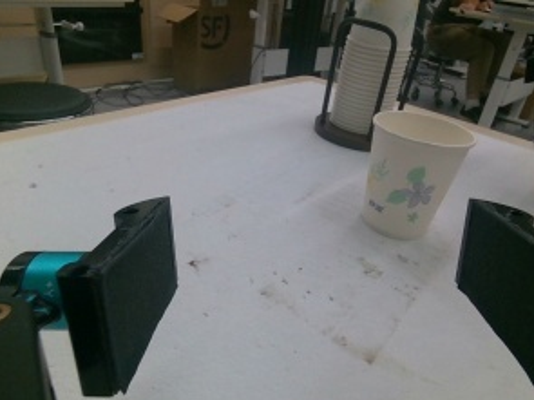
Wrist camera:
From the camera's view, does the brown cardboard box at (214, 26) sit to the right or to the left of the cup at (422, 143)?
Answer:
left
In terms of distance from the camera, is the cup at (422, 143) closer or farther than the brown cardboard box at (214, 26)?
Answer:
closer
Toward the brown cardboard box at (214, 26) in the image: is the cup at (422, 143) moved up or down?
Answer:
up
